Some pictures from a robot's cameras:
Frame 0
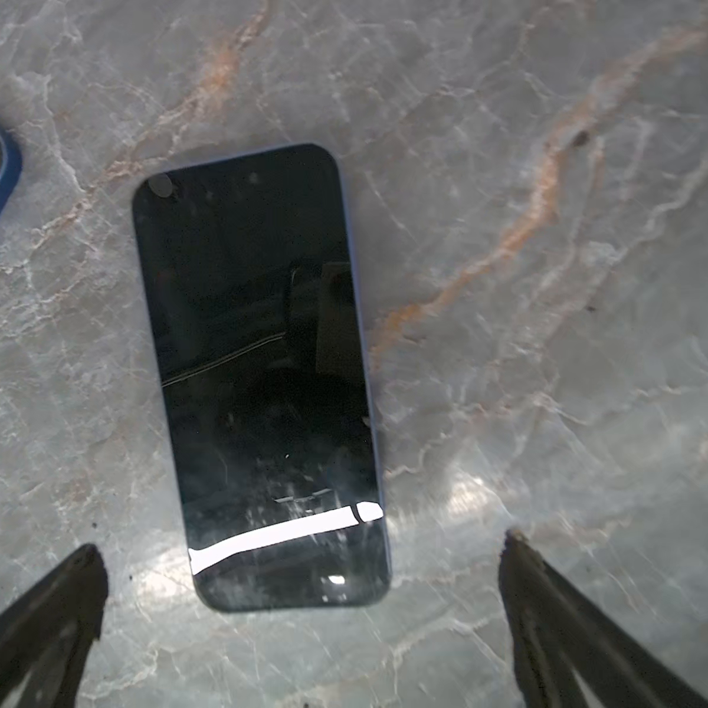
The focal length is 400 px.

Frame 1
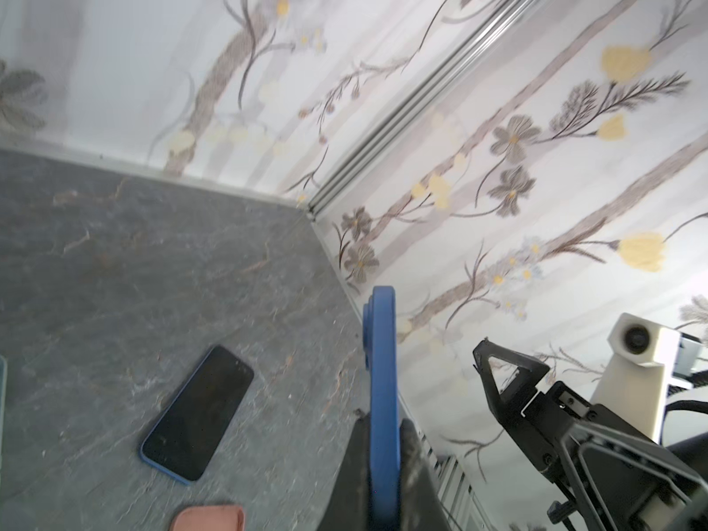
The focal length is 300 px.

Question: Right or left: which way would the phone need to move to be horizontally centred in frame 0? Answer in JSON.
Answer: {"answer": "right"}

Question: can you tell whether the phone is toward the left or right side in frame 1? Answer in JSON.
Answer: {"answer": "left"}

